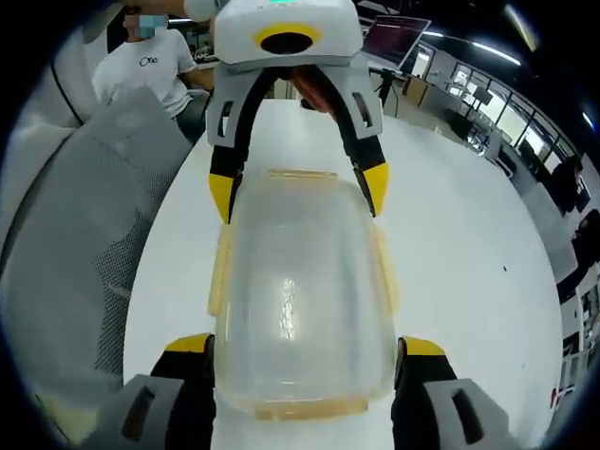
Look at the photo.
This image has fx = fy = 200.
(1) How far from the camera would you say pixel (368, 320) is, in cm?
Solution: 14.6 centimetres.
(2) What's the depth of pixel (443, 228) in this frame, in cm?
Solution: 25.7 centimetres.
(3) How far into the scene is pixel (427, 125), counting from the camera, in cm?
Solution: 261.8 centimetres.
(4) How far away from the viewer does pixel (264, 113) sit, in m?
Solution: 0.410 metres.
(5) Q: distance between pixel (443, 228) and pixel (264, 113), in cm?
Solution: 43.4 centimetres.
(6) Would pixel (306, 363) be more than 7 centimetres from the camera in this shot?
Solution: Yes.
